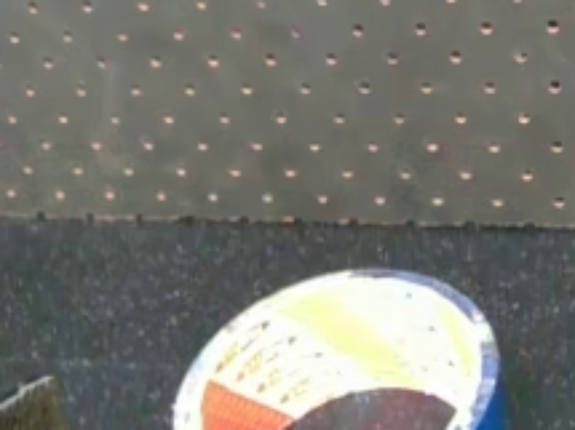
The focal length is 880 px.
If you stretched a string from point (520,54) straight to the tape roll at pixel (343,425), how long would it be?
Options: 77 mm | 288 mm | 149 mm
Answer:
149 mm
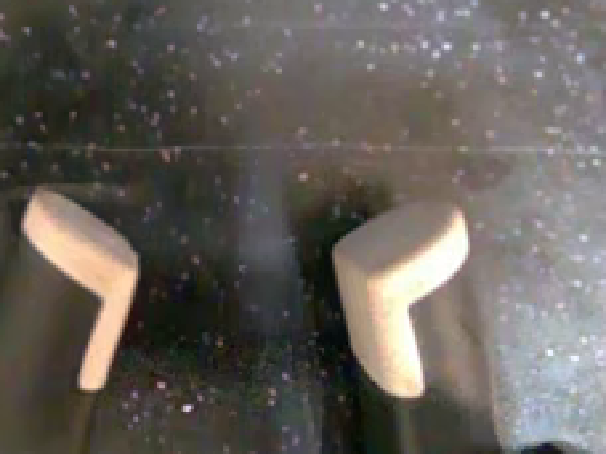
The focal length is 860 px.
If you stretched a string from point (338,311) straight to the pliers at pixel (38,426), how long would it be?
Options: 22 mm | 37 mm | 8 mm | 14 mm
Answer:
37 mm
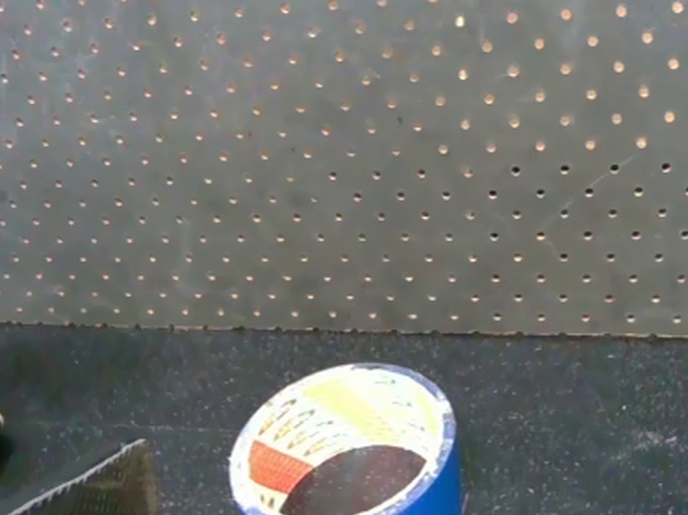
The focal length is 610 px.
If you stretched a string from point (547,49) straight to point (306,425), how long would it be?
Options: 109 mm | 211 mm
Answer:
211 mm
